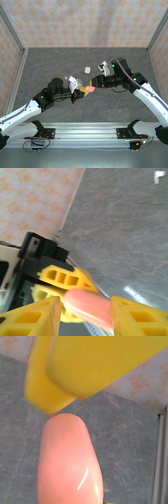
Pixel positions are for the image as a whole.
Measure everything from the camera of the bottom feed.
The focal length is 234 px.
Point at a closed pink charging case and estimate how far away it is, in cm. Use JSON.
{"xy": [69, 473], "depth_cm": 7.0}
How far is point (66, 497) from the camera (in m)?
0.067
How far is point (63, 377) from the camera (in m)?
0.065
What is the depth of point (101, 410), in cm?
59.5
